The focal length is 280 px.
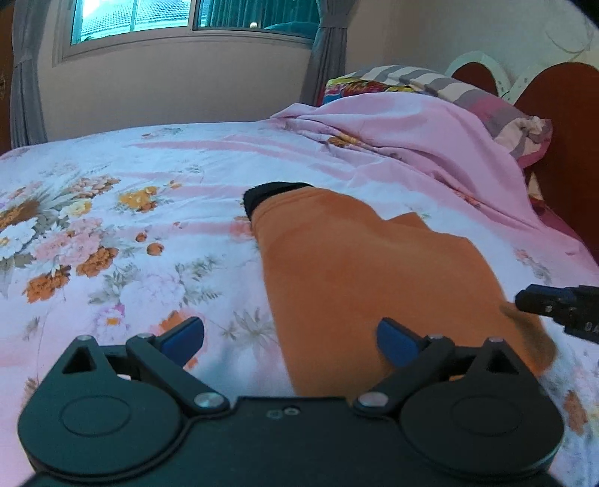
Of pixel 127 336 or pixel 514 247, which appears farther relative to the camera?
pixel 514 247

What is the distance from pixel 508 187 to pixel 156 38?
1.687 m

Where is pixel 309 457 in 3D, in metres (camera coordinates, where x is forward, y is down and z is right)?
(0.043, 0.039, 0.003)

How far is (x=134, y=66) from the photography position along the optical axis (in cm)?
107.2

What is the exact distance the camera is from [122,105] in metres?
1.167

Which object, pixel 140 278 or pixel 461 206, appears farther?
pixel 461 206

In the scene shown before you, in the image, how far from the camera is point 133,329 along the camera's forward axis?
7.59 inches

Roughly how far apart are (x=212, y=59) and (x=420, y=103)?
123.6 cm

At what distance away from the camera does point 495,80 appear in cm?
68.9

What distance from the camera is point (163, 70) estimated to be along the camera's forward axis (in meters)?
1.145

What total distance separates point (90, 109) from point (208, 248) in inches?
61.39

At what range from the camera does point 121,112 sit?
3.889ft

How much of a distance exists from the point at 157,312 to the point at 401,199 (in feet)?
1.342

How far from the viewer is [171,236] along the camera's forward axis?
297 mm

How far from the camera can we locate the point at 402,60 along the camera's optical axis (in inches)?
48.86

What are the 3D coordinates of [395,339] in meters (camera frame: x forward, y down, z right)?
(0.120, 0.040, 0.048)

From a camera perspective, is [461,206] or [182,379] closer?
[182,379]

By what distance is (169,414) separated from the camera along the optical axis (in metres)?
0.051

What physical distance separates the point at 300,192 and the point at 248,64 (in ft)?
4.693

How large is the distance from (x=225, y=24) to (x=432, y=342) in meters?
1.795

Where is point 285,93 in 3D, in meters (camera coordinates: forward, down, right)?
(1.427, -0.935, -0.043)

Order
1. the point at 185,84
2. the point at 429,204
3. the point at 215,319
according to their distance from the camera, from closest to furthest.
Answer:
1. the point at 215,319
2. the point at 429,204
3. the point at 185,84

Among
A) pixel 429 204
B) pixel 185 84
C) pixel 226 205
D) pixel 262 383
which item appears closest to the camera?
pixel 262 383
